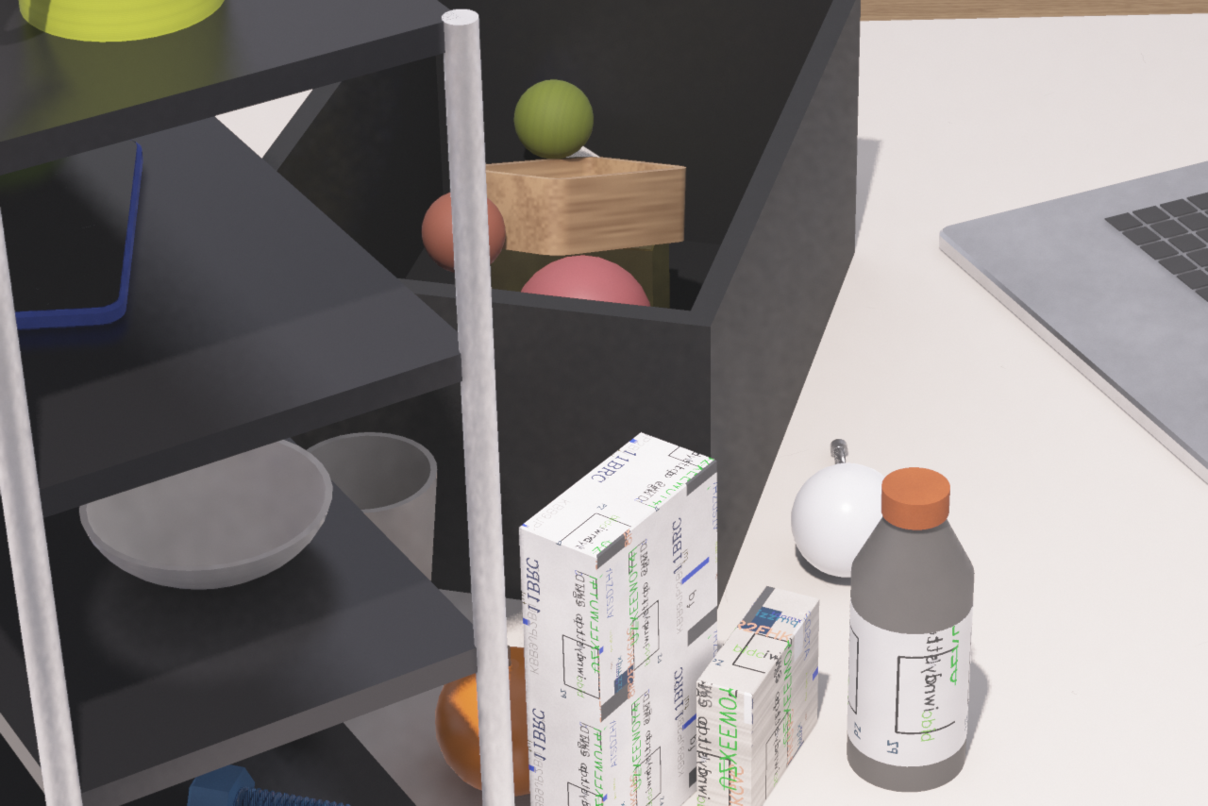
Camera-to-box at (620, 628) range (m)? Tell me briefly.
I'd estimate 1.35 m.

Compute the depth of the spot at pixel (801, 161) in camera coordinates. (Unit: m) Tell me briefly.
Close to 1.66 m.

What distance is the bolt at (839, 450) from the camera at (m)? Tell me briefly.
Looks like 1.68 m.

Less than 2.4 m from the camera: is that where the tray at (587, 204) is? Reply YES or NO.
YES

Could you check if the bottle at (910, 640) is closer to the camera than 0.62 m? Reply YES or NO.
NO

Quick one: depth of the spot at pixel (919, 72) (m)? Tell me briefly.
It's 2.07 m away.

